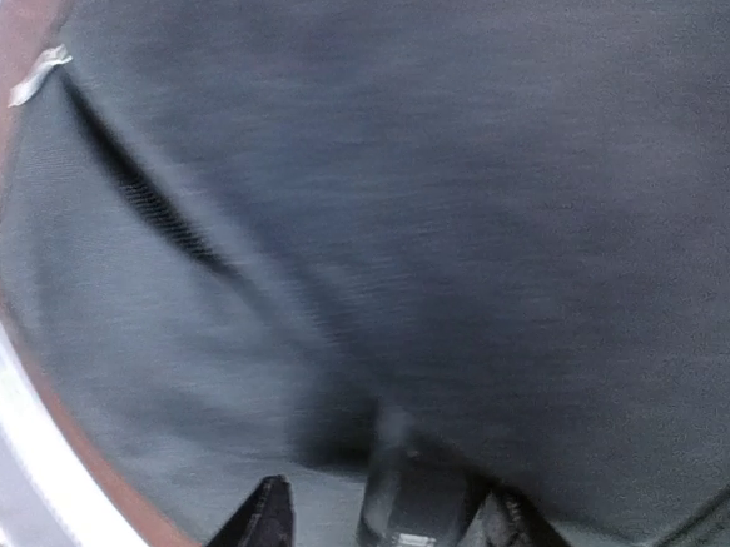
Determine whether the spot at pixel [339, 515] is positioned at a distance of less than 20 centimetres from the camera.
Yes
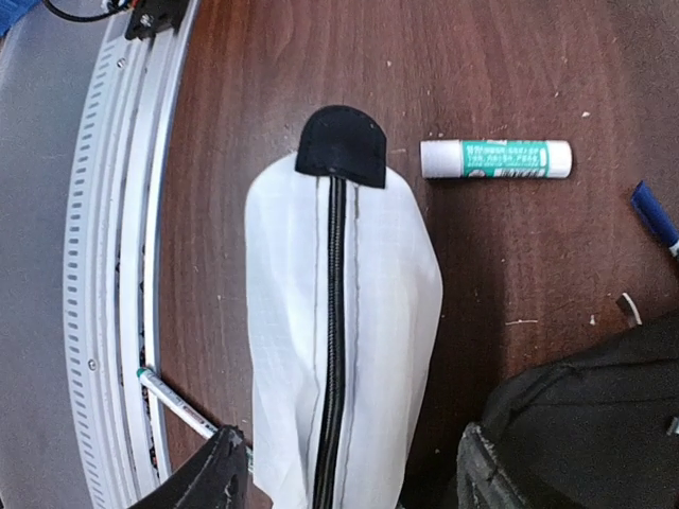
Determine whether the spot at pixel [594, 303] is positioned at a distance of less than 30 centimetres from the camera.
Yes
